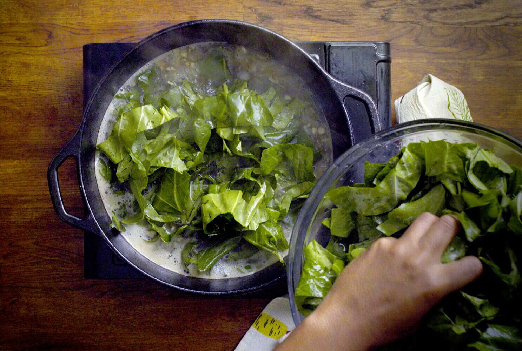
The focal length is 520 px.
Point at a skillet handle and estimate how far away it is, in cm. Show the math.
Pixel: (55, 186)
Opposite edges: (64, 146), (76, 227)
Apparent span = sqrt((76 - 64)^2 + (227 - 146)^2) = 82 px
Physical span ≈ 8.8 cm
Depth = focal length * physical span / apparent span = 520 * 8.8 / 82 = 55.8 cm
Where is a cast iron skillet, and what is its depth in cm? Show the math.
Pixel: (152, 51)
Opposite edges: (63, 220), (316, 63)
Apparent span = sqrt((316 - 63)^2 + (220 - 63)^2) = 298 px
Physical span ≈ 33.4 cm
Depth = focal length * physical span / apparent span = 520 * 33.4 / 298 = 58.3 cm
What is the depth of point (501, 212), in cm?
43.3
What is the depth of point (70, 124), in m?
0.684
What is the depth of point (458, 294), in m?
0.439
